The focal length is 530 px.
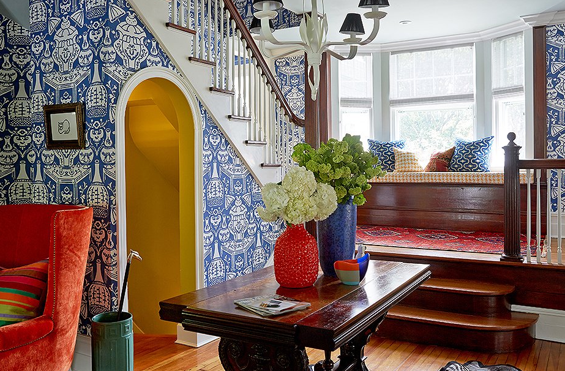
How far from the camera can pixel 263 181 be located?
15.1 feet

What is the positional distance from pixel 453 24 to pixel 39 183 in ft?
16.7

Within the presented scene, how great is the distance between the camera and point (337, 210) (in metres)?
2.48

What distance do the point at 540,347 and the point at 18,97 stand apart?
3993 mm

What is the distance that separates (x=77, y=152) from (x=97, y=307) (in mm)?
991

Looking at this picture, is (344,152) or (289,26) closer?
(344,152)

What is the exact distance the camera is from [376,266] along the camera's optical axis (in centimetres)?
284

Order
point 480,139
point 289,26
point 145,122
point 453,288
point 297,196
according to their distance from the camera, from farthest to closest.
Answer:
point 480,139 > point 289,26 > point 145,122 > point 453,288 > point 297,196

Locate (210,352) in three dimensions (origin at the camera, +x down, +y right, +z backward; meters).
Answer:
(1.18, -0.50, -3.74)

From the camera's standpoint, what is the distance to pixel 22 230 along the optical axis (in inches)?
118

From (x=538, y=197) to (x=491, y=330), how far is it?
117cm

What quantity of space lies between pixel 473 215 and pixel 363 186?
13.0ft

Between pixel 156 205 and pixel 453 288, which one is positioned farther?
pixel 156 205

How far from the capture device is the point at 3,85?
350 centimetres

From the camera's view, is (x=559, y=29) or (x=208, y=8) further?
(x=559, y=29)

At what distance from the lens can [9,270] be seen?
9.08 ft

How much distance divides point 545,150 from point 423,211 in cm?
152

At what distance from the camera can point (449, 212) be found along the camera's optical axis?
6162 mm

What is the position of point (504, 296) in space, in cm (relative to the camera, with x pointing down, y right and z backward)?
(83, 167, -399)

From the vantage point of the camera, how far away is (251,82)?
4.59 metres

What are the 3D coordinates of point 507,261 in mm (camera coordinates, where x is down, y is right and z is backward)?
(588, 1753, -4122)

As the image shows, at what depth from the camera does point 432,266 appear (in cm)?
444

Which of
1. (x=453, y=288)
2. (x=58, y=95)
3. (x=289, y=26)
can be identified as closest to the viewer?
(x=58, y=95)
